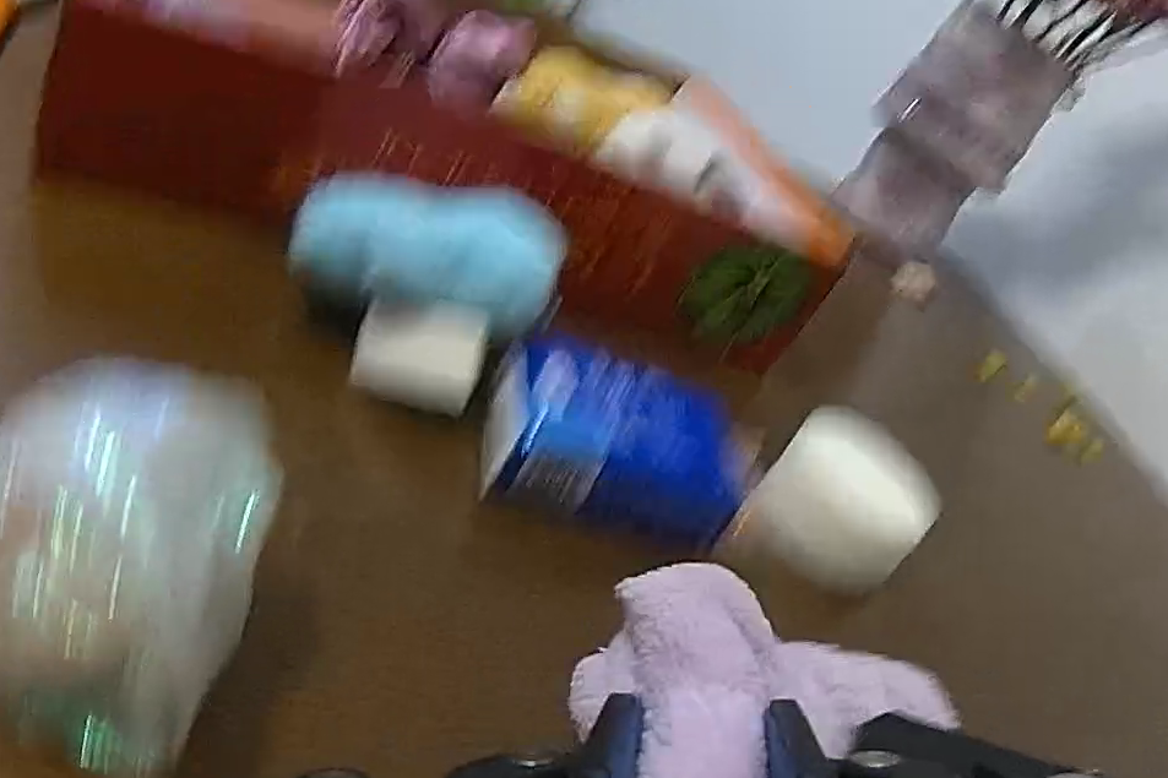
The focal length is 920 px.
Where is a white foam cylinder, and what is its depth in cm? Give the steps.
Pixel: (846, 498)
Edge pixels: (777, 459), (912, 549)
Apparent span = √((912 - 777)² + (549 - 459)²) = 162 px
Real span ≈ 5.7 cm
Distance from the camera = focal length × real span / apparent span = 920 × 5.7 / 162 = 32.4 cm
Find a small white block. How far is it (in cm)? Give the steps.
Pixel: (417, 357)
Edge pixels: (408, 407), (433, 304)
Apparent span = √((433 - 408)² + (407 - 304)²) = 106 px
Real span ≈ 3.0 cm
Distance from the camera = focal length × real span / apparent span = 920 × 3.0 / 106 = 26.0 cm
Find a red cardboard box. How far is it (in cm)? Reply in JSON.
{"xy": [245, 130], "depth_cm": 25.0}
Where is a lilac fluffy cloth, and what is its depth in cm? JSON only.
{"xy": [699, 657], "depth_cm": 15.0}
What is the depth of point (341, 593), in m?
0.197
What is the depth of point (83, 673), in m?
0.110
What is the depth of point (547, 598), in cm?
23.5
